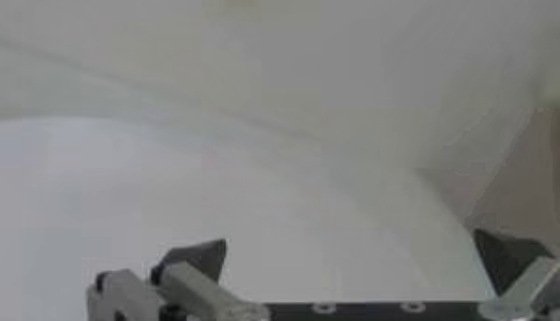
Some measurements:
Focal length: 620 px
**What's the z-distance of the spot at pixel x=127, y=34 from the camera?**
26.9 in

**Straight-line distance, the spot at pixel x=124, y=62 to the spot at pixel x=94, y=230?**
13.8 in

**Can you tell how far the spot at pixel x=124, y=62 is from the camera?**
27.2 in

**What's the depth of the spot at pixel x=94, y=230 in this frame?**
15.0 in

